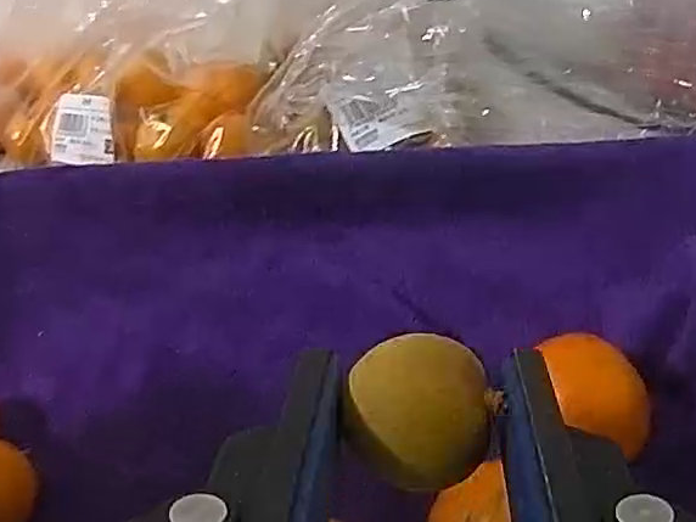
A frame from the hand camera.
Toward which side of the frame must the purple towel at pixel (x=133, y=312) be moved to get to the yellowish fruit at pixel (x=416, y=394)? Say left or right.
Options: left | right
right
left or right: which way does the purple towel at pixel (x=133, y=312) go to reach the large orange at pixel (x=599, y=388)?
Options: left | right
right
Does the yellowish fruit at pixel (x=416, y=394) come in wider than 0.01 metres?
Options: Yes | No
Yes
The large orange at pixel (x=599, y=388) is the goal; which way does the yellowish fruit at pixel (x=416, y=394) move relative to the camera: farther or closer?
Options: closer | farther
farther
The large orange at pixel (x=599, y=388) stays put while the purple towel at pixel (x=133, y=312) is moved to it. Is that move closer to the camera or farther from the camera?
Options: farther | closer
closer
